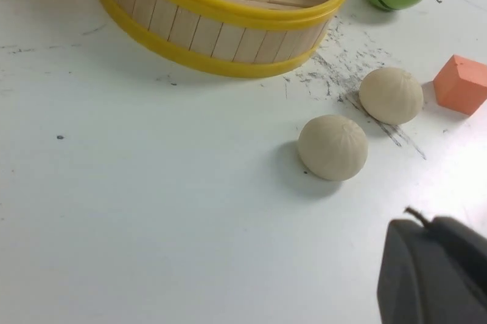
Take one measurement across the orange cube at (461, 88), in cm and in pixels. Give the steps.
Actual span ≈ 4.8 cm
Opposite edges: (455, 110), (471, 60)
Span in the image = √((471 - 455)² + (110 - 60)²) = 52 px
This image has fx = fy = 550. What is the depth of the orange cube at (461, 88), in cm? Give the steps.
Distance from the camera = focal length · actual span / span in the image = 550 · 4.8 / 52 = 50.8 cm
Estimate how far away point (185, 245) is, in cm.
34.1
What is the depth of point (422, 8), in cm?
62.8
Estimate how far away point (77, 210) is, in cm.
33.8
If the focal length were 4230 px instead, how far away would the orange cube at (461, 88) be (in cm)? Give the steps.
Distance from the camera = focal length · actual span / span in the image = 4230 · 4.8 / 52 = 390.5 cm
